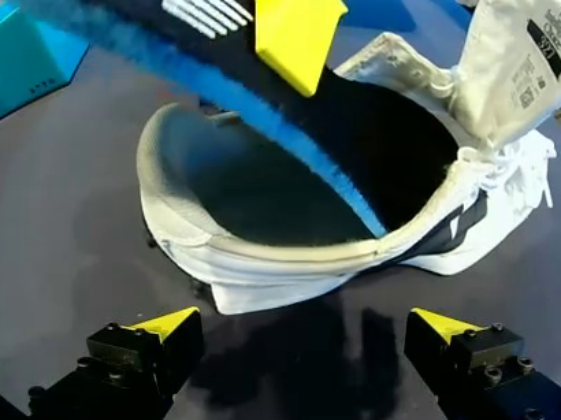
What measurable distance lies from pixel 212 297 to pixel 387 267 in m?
0.119

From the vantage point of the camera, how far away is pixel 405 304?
0.173 metres

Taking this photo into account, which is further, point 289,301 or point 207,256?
point 289,301

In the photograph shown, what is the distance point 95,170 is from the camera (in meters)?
0.224

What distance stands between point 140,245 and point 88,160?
0.112m

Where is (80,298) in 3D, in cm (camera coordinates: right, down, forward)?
(-15.7, 6.9, 17.8)

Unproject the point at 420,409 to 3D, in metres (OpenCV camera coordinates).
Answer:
(0.089, 0.135, 0.142)

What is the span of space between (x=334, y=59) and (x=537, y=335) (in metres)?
0.331

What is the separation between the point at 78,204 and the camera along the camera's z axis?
0.691ft

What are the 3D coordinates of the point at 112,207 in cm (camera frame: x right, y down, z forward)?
(-13.7, -0.2, 20.8)

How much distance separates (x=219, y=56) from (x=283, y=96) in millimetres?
20

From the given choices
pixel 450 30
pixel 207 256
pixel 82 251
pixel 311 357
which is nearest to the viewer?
pixel 207 256

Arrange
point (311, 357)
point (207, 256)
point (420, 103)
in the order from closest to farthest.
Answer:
point (207, 256) → point (420, 103) → point (311, 357)

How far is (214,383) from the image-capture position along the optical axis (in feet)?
0.515

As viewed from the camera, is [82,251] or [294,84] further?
[82,251]

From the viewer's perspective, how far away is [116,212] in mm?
206

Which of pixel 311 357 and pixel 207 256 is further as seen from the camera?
pixel 311 357

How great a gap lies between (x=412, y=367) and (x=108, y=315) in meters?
0.213

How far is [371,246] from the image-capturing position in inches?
4.08

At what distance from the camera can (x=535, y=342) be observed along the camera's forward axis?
0.487 ft

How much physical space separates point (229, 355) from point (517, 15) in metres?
0.244

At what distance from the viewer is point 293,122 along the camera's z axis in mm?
67

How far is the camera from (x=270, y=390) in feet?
0.508
